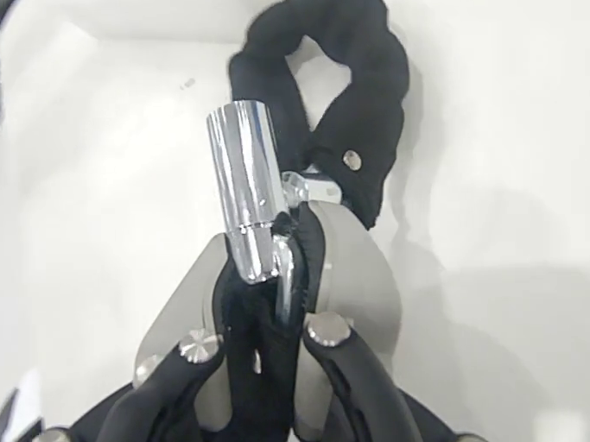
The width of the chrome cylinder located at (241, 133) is 1.7 cm.
